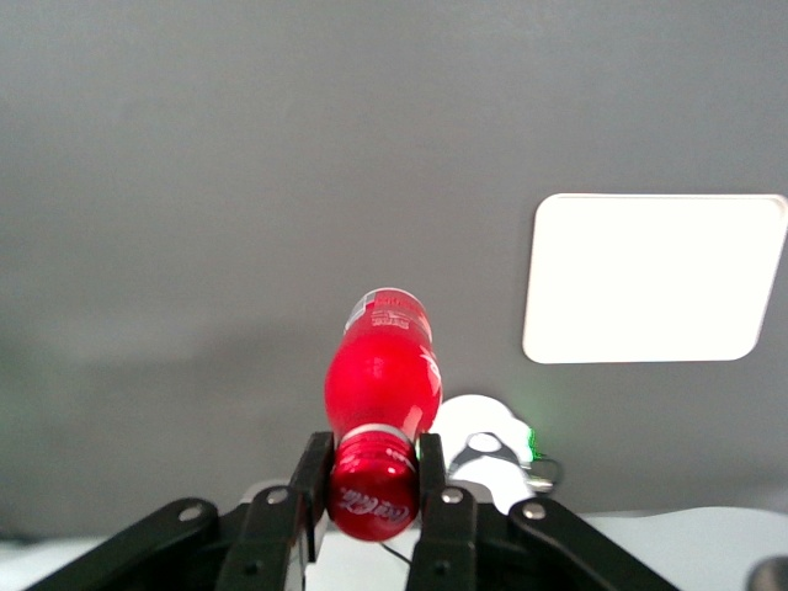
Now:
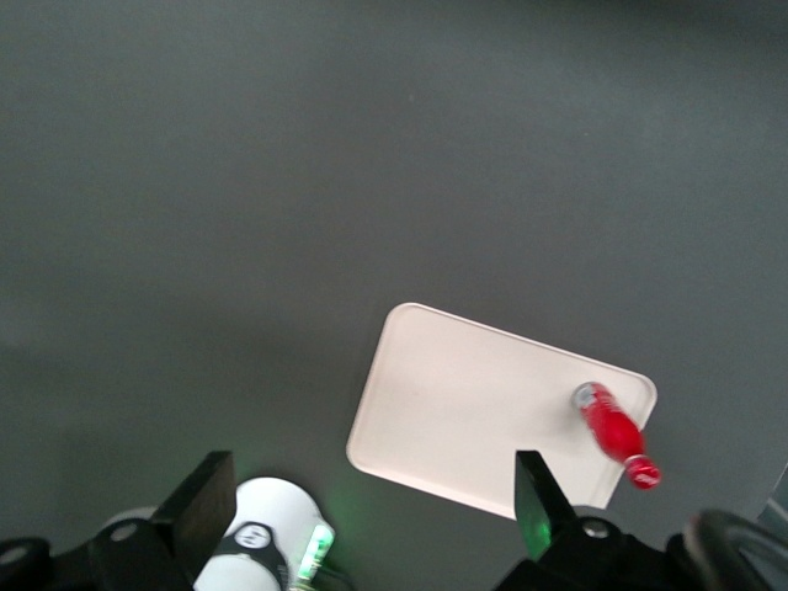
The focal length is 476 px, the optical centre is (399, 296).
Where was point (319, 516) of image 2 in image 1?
[513, 416]
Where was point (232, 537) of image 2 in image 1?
[468, 447]
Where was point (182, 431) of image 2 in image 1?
hidden
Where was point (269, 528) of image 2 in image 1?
[490, 433]
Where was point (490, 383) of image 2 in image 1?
[640, 246]
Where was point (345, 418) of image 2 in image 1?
[517, 321]
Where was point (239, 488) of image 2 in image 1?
[438, 415]
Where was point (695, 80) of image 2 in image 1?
out of view
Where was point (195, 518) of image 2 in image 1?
on the gripper
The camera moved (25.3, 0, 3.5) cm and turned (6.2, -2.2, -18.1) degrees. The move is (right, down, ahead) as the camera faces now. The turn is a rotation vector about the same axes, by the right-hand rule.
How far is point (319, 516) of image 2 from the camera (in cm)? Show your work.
In image 1: (513, 416)
Lens distortion: small
Without the rotation = (513, 416) rotated by (-6.2, 2.2, 18.1) degrees = (484, 507)
Shift in x = 484 - 319 = 165 px
Pixels from centre = 484 - 399 = 85 px
Depth = (focal length * move right - pixels from centre * move ahead) / shift = (476 * 25.3 - 85 * 3.5) / 165 = (12042.8 - 297.5) / 165 = 11745.3 / 165 = 71.2 cm
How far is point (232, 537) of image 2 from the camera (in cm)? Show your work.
In image 1: (468, 447)
Lens distortion: small
Without the rotation = (468, 447) rotated by (-6.2, 2.2, 18.1) degrees = (429, 524)
Shift in x = 429 - 232 = 197 px
Pixels from centre = 429 - 399 = 30 px
Depth = (focal length * move right - pixels from centre * move ahead) / shift = (476 * 25.3 - 30 * 3.5) / 197 = (12042.8 - 105) / 197 = 11937.8 / 197 = 60.6 cm
